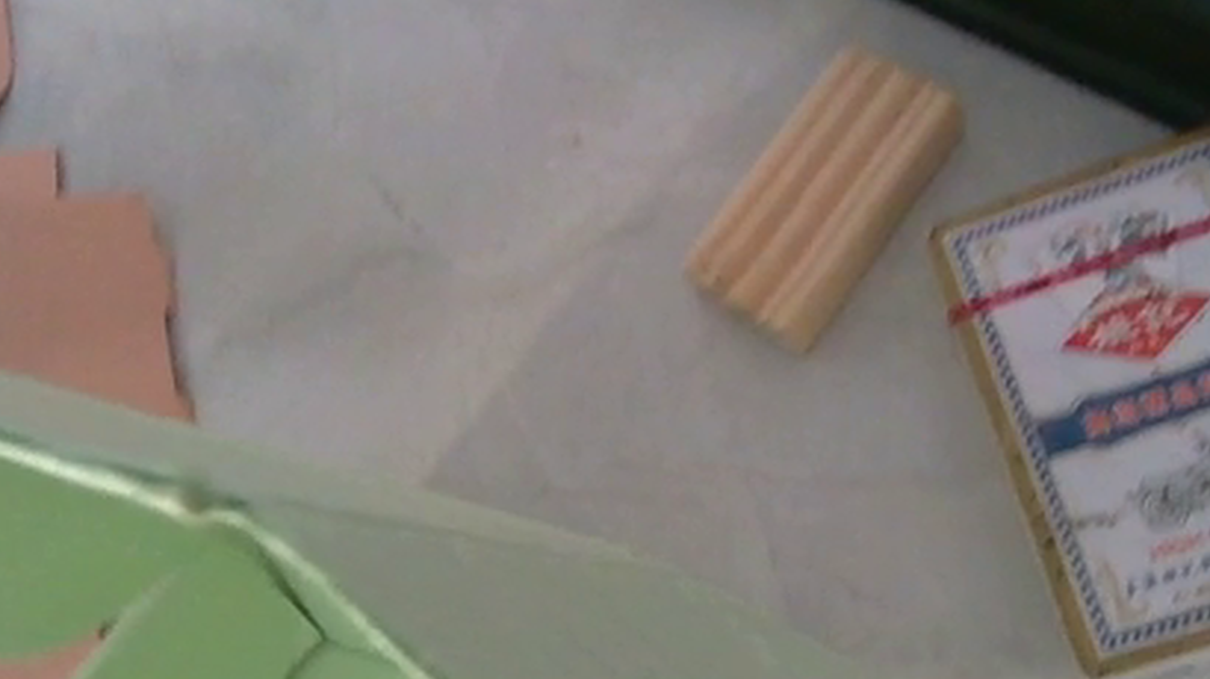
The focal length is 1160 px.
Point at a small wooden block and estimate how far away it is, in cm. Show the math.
Pixel: (786, 246)
Endpoints: (743, 310), (911, 74)
Apparent span = sqrt((911 - 743)^2 + (310 - 74)^2) = 290 px
True span: about 6.0 cm
Depth = focal length * true span / apparent span = 1160 * 6.0 / 290 = 24.0 cm
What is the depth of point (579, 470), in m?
0.246
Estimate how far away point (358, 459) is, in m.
0.263
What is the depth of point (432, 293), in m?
0.272
